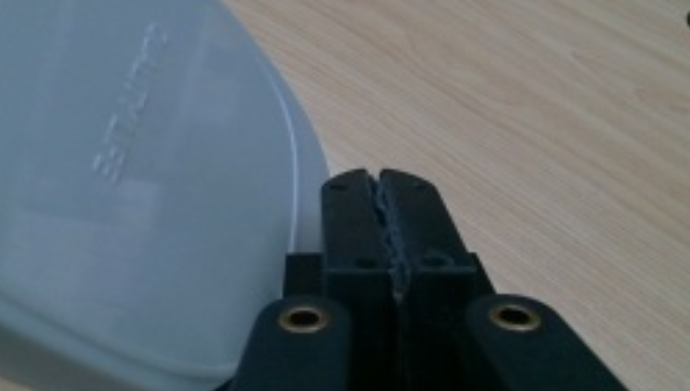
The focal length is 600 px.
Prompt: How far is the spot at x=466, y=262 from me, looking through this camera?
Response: About 8.2 cm.

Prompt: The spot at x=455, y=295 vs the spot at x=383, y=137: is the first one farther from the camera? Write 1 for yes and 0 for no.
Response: 0

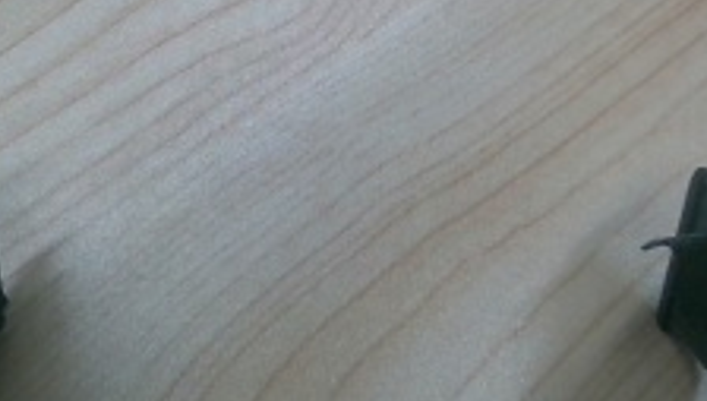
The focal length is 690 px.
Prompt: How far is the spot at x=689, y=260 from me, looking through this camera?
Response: About 8.3 cm.

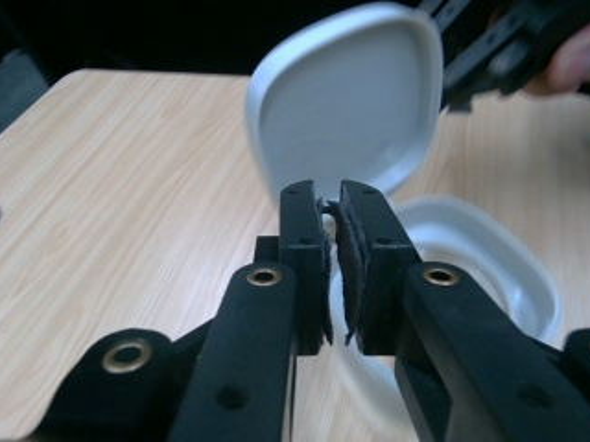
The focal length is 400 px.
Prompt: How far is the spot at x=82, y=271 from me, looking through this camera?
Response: About 31.2 cm.

